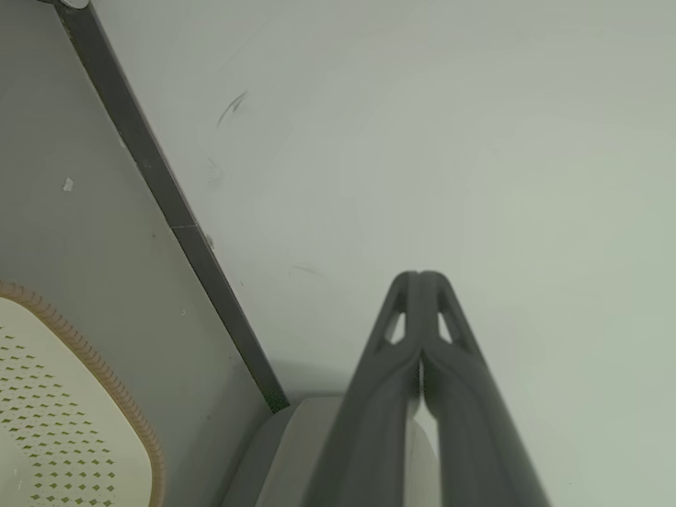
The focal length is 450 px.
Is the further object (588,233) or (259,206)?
(259,206)

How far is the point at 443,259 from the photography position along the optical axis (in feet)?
2.089

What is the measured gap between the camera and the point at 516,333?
0.681 meters

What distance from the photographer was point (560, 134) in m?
0.491

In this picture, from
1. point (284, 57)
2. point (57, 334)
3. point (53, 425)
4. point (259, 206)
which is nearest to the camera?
point (57, 334)

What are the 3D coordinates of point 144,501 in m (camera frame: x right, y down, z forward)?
(-0.176, 0.230, 0.468)

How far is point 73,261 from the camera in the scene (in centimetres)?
57.9

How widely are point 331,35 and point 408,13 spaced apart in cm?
9.1

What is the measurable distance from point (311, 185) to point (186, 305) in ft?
0.930

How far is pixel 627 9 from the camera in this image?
398mm

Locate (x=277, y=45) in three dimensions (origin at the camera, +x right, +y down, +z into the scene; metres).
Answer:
(-0.070, -0.239, 0.527)

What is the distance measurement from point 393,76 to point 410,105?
3.9 cm

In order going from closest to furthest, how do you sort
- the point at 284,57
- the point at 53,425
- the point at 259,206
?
the point at 53,425 → the point at 284,57 → the point at 259,206

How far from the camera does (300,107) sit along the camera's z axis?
0.563m

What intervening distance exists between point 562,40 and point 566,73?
35 millimetres

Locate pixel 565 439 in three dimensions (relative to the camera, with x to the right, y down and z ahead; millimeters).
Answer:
(415, 346, 793)

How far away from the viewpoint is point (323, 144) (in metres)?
0.585

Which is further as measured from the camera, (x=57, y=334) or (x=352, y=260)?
(x=352, y=260)

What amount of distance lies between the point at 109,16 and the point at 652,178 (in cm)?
67.7

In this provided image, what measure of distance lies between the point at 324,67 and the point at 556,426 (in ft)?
2.347

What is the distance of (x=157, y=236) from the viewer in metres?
0.703

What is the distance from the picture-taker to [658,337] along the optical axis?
0.613 m
